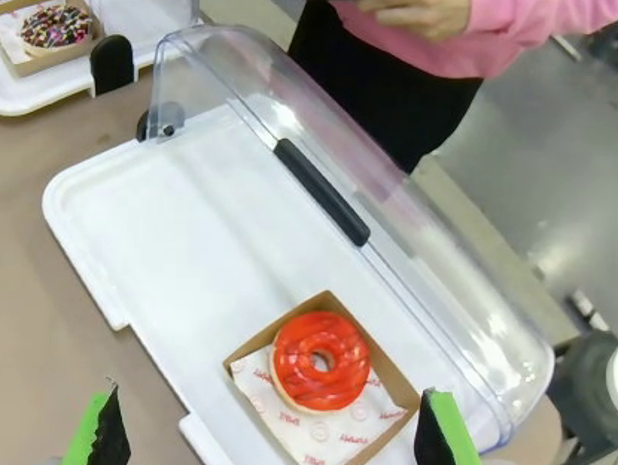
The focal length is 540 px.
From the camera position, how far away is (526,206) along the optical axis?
6.890 feet

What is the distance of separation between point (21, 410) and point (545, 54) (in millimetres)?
3165

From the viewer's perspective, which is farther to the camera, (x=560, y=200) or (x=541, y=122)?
(x=541, y=122)

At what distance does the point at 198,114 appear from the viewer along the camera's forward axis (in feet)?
1.948

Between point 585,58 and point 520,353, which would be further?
point 585,58

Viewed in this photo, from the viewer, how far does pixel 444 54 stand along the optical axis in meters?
0.733

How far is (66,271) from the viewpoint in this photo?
48.5 cm

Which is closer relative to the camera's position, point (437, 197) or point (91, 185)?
point (91, 185)

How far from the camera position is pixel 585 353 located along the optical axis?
1251mm

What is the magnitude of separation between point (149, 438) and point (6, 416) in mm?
131

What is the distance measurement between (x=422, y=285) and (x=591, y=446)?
118.3cm

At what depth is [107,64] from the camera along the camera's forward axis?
22.90 inches

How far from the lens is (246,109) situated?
0.398 m

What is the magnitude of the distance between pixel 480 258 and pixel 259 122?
0.198m

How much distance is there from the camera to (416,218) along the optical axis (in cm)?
38.9

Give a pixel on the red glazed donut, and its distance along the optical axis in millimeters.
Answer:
[319,359], 478 millimeters

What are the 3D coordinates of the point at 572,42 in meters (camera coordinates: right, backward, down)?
(1.720, -3.059, -1.229)

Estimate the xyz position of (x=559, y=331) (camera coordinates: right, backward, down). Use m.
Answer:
(0.904, -1.772, 0.343)
